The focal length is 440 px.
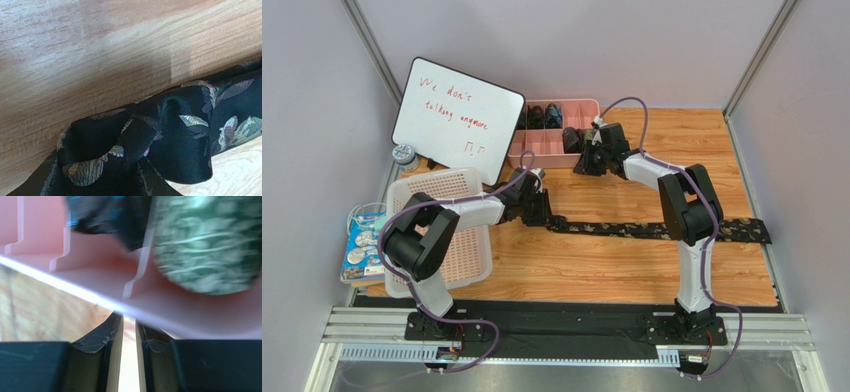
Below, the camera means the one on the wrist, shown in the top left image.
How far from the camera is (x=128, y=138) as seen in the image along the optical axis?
5.13 inches

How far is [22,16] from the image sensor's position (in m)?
0.126

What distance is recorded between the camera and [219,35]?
0.173 metres

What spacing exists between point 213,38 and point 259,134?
0.049m

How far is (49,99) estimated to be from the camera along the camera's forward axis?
0.461ft

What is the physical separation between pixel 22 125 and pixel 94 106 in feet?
0.087

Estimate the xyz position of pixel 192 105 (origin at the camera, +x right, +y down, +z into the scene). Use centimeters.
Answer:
(2.1, 0.3, 15.2)

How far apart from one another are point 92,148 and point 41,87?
0.083 feet

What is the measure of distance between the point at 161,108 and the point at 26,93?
0.044 meters

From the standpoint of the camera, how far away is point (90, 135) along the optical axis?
141 millimetres

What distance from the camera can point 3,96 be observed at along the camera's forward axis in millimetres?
131

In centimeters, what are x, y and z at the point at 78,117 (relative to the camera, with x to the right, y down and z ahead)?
(-1.9, 0.7, 15.0)

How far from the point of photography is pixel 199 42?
16.9 centimetres

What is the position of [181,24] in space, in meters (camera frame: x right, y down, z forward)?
(0.018, -0.027, 0.161)

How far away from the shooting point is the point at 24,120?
0.454ft

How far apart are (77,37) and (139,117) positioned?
0.106 feet

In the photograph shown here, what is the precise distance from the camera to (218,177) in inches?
8.12

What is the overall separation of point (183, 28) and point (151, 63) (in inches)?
0.71
